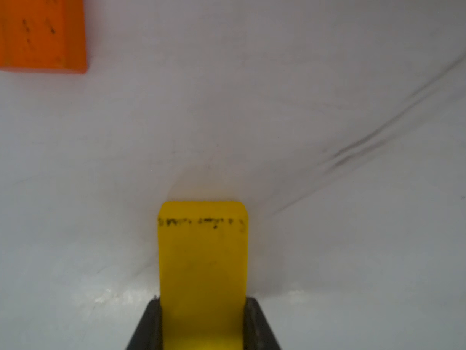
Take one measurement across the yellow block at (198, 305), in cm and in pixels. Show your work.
True size ≈ 2.7 cm
Edges: (161, 305), (244, 305)
Apparent size = 244 − 161 = 83 px
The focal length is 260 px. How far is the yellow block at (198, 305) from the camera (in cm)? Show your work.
Depth = focal length × true size / apparent size = 260 × 2.7 / 83 = 8.5 cm
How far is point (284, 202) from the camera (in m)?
0.093
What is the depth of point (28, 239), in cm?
9.8
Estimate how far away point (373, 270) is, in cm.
9.7
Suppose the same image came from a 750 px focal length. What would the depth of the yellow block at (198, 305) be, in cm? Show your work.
Depth = focal length × true size / apparent size = 750 × 2.7 / 83 = 24.4 cm
